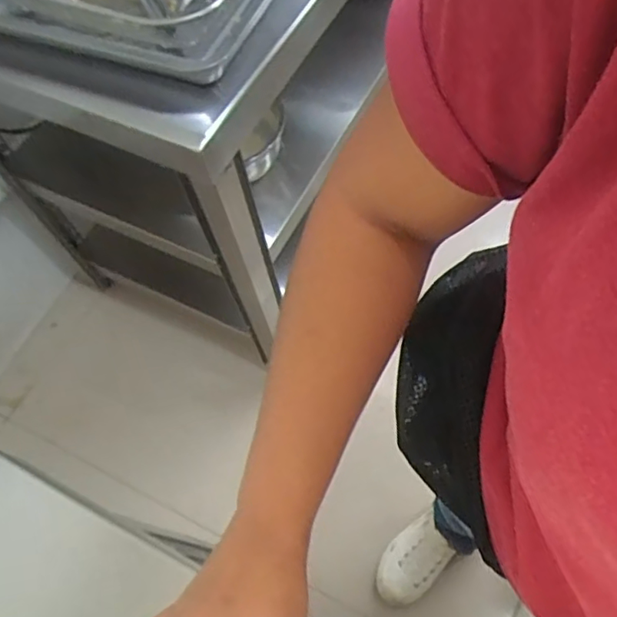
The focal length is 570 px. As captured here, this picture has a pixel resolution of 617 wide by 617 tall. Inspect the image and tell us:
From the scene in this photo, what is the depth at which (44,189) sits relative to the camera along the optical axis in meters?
1.033

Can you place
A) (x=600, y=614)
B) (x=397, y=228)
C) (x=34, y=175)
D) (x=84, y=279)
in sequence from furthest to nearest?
(x=84, y=279)
(x=34, y=175)
(x=397, y=228)
(x=600, y=614)

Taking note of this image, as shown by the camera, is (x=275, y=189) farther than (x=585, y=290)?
Yes

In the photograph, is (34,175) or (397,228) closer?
(397,228)

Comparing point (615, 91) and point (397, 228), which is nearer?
point (615, 91)

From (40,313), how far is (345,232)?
4.113 feet

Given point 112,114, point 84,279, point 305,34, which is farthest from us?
point 84,279

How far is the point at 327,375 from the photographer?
33.1 centimetres

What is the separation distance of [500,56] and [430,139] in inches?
2.09

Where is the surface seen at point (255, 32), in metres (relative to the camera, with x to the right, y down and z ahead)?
(-0.063, -0.332, 0.680)

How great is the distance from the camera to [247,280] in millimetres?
905

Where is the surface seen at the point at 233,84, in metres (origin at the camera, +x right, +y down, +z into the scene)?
(-0.084, -0.254, 0.646)

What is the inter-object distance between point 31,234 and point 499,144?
120.4 centimetres

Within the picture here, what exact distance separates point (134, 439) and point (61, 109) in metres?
0.865

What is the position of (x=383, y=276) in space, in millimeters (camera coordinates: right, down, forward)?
(42, -18, 315)

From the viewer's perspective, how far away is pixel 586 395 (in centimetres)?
16.3

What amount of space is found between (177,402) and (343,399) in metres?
1.075

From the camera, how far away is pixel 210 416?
1.332 m

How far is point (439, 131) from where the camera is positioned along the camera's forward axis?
23.3cm

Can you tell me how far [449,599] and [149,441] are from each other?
0.719 meters

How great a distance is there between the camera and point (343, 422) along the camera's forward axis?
1.119 ft

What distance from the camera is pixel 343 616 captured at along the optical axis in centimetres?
105.7

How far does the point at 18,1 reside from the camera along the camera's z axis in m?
0.693
